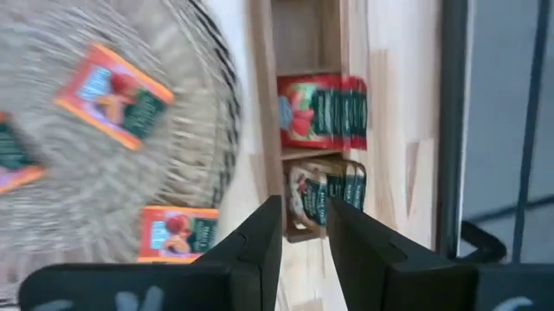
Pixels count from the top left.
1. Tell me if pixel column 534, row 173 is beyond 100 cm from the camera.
Yes
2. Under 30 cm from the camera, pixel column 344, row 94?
Yes
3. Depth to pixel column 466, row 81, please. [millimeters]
336 mm
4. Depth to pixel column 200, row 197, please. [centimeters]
29.6 cm
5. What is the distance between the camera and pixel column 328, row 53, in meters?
0.283 m
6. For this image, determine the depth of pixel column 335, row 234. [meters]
0.093 m
